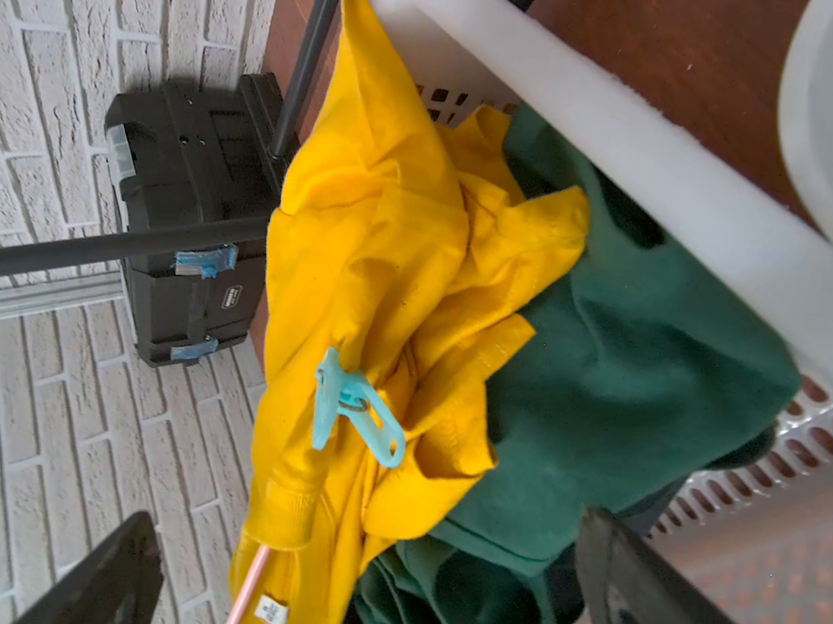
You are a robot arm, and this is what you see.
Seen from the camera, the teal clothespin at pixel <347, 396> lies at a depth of 6.3 in.
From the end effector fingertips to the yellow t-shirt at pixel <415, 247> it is 3.5 in.
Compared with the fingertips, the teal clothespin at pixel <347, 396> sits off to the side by 0.4 in left.
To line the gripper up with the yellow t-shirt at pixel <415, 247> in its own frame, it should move 0.5 in right and 1.0 in up.
